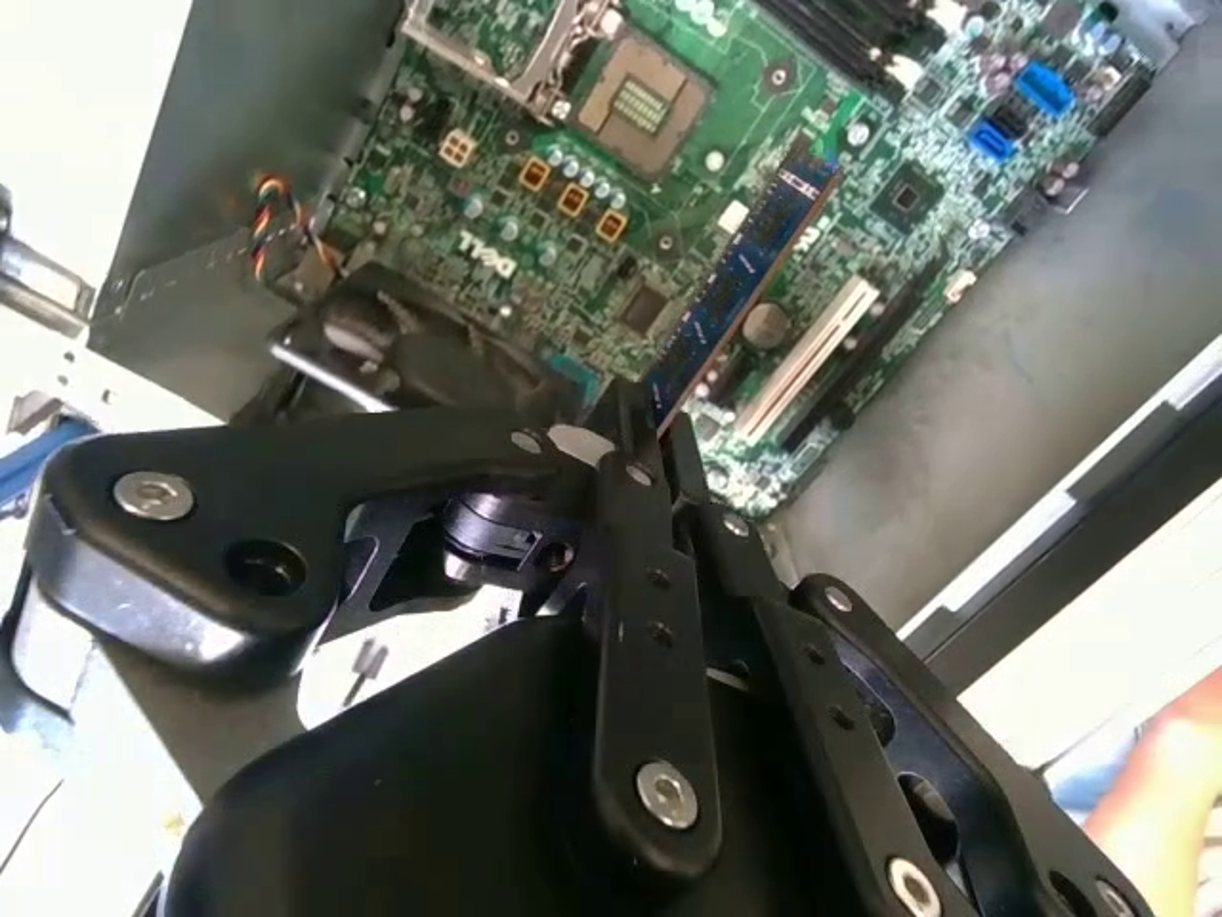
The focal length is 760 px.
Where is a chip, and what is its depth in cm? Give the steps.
Pixel: (646, 100)
Opposite edges: (610, 152), (673, 57)
Size in pixels = √((673 − 610)² + (152 − 57)²) = 114 px
Physical size ≈ 4.2 cm
Depth = focal length × physical size ÷ size in pixels = 760 × 4.2 ÷ 114 = 28.0 cm
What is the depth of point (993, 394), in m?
0.283
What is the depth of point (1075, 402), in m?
0.245
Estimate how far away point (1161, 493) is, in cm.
19.2
